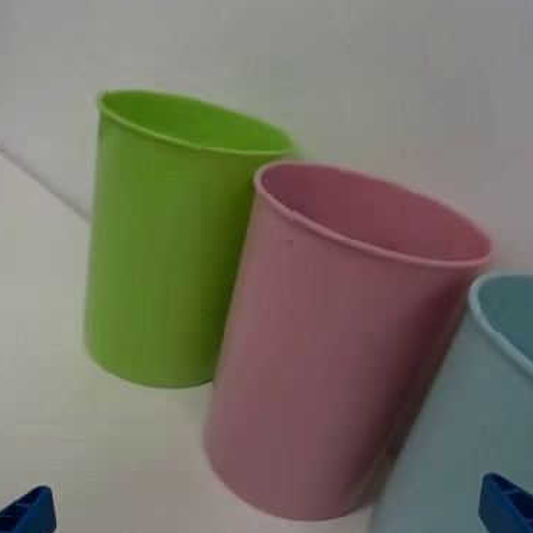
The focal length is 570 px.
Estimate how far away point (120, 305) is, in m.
0.477
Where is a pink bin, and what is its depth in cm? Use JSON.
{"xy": [335, 308], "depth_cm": 33.0}
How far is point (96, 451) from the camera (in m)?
0.430
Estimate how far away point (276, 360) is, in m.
0.364
